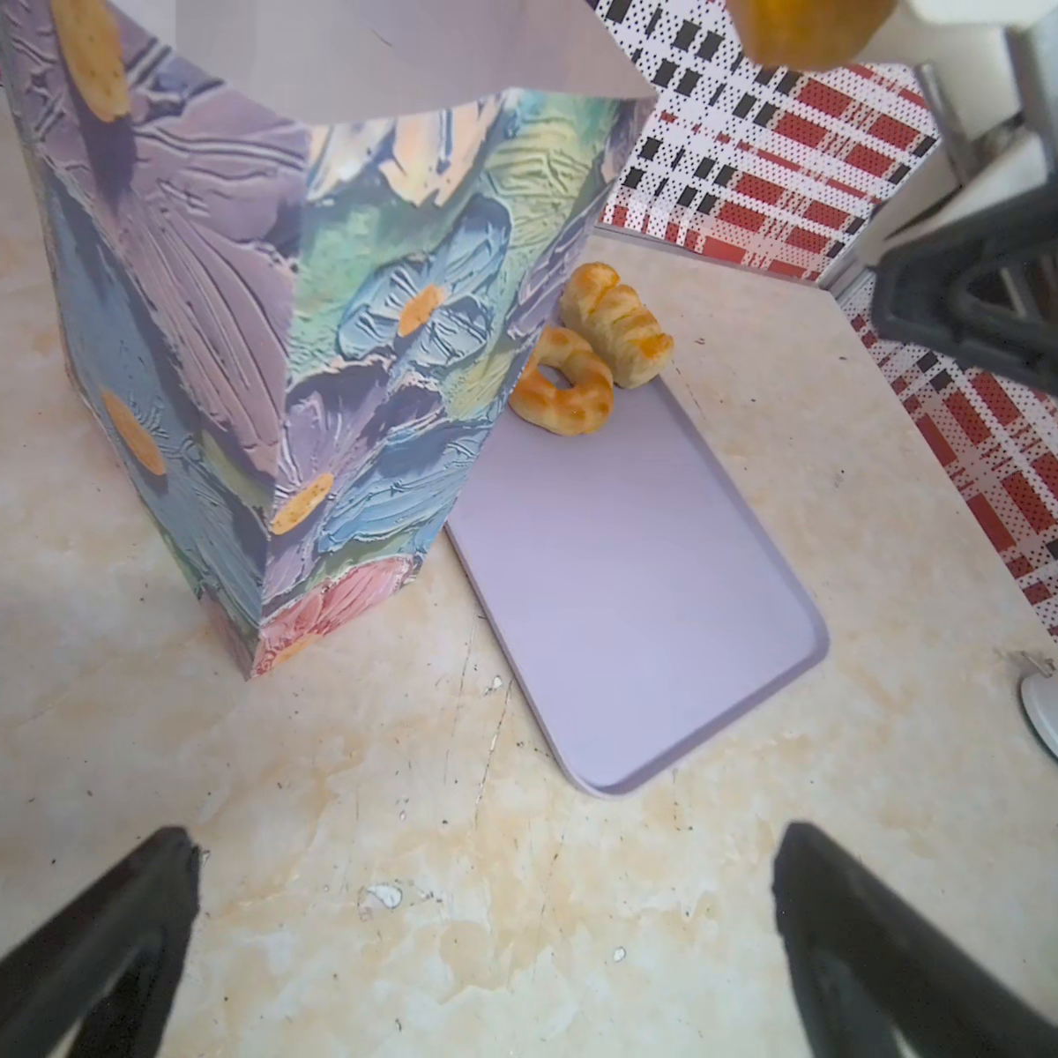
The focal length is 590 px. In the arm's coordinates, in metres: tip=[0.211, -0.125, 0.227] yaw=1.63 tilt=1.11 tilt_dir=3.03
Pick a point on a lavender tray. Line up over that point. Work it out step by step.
Lavender tray: at (634, 597)
Going straight down, the gripper lands at: (320, 935)
Error right in the image ≈ 0.190 m
Error up in the image ≈ 0.188 m
Image right, in the arm's axes = (cos(yaw), sin(yaw)) = (cos(1.63), sin(1.63)) = (-0.059, 0.998)
Image up, in the arm's axes = (-sin(yaw), cos(yaw)) = (-0.998, -0.059)
Move = error right · image right + error up · image up = 0.190 · (-0.059, 0.998) + 0.188 · (-0.998, -0.059) = (-0.199, 0.179) m
New position = tip + move = (0.211, -0.125) + (-0.199, 0.179) = (0.012, 0.054) m
Length of the move = √((-0.199)² + 0.179²) = 0.268 m
Lined up to begin with (within 0.02 m)? 0.268 ≥ 0.02, so no
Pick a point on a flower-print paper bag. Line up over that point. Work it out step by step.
Flower-print paper bag: at (267, 320)
Going straight down, the gripper lands at: (320, 935)
Error right in the image ≈ -0.051 m
Error up in the image ≈ 0.100 m
Image right, in the arm's axes = (cos(yaw), sin(yaw)) = (cos(1.63), sin(1.63)) = (-0.059, 0.998)
Image up, in the arm's axes = (-sin(yaw), cos(yaw)) = (-0.998, -0.059)
Move = error right · image right + error up · image up = -0.051 · (-0.059, 0.998) + 0.100 · (-0.998, -0.059) = (-0.097, -0.057) m
New position = tip + move = (0.211, -0.125) + (-0.097, -0.057) = (0.114, -0.182) m
Length of the move = √((-0.097)² + (-0.057)²) = 0.113 m
Lined up to begin with (within 0.02 m)? 0.113 ≥ 0.02, so no
